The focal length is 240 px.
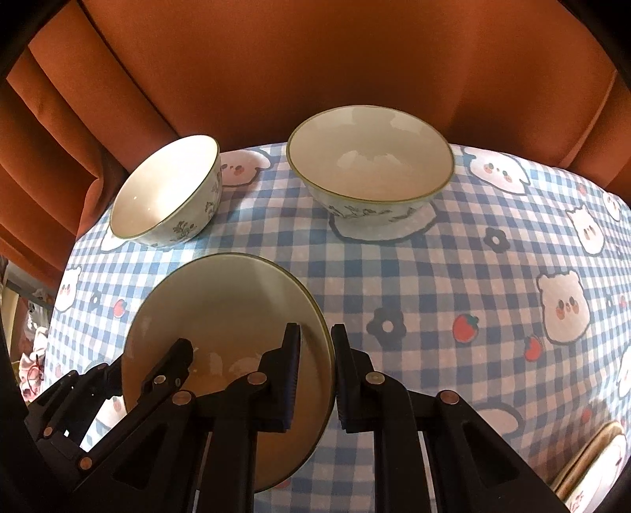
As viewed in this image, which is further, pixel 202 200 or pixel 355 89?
pixel 355 89

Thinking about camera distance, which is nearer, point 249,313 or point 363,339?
point 249,313

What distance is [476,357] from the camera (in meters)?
0.147

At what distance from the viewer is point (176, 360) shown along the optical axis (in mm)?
116

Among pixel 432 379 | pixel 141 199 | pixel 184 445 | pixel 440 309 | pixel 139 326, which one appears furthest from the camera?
pixel 141 199

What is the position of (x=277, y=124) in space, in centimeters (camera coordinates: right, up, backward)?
(-4.4, 17.7, -25.5)

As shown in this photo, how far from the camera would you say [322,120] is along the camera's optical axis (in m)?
0.181

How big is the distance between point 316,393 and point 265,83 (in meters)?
0.276

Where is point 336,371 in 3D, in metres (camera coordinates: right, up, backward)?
(0.009, -0.040, -0.091)

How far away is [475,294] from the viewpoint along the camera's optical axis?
0.167 m

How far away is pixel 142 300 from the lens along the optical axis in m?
0.205

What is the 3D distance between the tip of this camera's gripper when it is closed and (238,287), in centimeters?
5.2

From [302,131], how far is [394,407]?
0.194 m

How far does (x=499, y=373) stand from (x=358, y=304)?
0.133 meters

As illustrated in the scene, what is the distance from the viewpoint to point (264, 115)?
239 millimetres

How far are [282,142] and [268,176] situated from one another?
7.1 centimetres

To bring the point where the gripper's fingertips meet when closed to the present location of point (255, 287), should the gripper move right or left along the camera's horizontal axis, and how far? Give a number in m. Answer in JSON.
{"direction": "left", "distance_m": 0.033}

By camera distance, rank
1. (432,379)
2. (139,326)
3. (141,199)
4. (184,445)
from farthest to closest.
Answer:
(141,199) → (432,379) → (139,326) → (184,445)

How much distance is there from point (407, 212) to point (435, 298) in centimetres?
7.1

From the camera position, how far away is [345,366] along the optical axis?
0.284ft

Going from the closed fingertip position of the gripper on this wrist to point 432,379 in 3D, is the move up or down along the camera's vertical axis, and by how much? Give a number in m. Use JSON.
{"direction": "down", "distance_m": 0.041}

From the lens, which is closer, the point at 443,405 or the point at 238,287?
the point at 443,405

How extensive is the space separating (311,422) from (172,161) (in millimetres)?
260

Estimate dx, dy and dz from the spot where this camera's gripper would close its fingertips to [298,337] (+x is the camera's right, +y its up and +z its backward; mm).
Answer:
(-8, 7, 25)

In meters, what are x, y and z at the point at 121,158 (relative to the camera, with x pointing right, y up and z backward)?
(-0.293, 0.171, -0.253)

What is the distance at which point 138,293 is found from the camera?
0.209 meters

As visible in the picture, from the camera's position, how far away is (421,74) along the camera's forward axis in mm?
169
